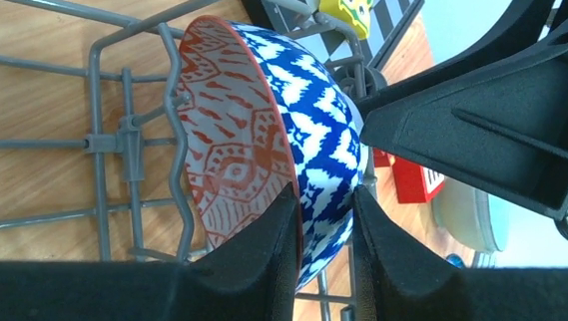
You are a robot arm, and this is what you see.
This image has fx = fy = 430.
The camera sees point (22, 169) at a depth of 6.9 in.
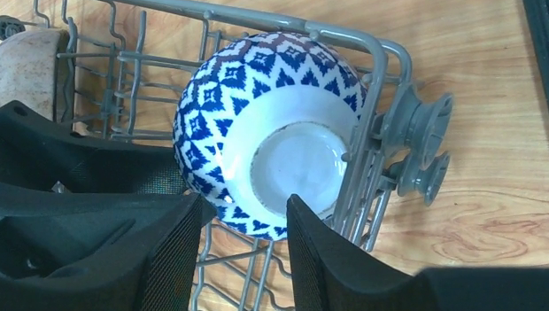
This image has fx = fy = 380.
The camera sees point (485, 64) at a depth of 7.9 in.
